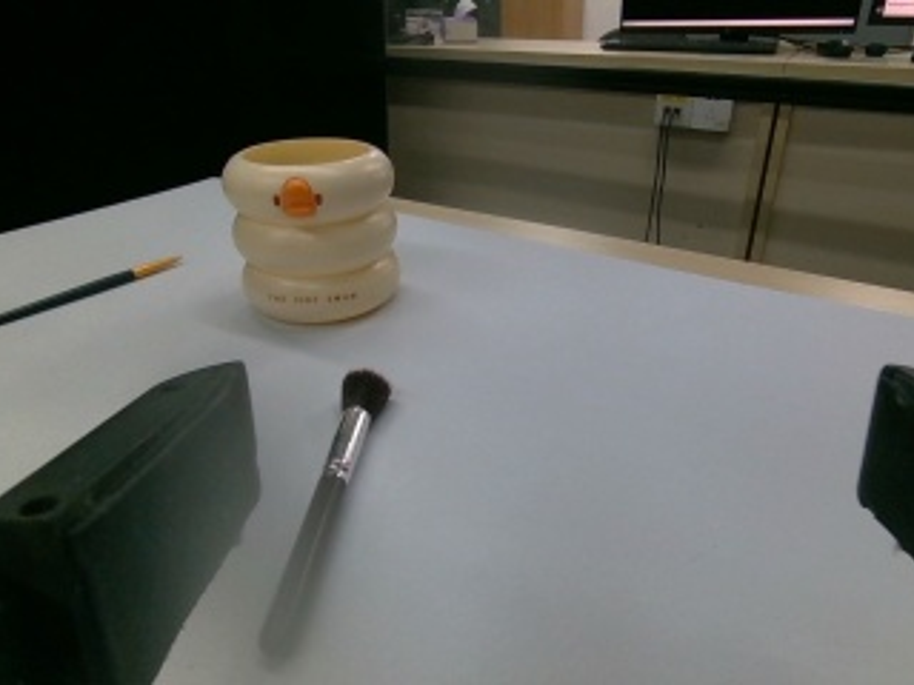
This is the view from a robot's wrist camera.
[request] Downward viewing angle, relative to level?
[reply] 28°
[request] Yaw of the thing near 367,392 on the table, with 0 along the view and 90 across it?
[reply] 4°
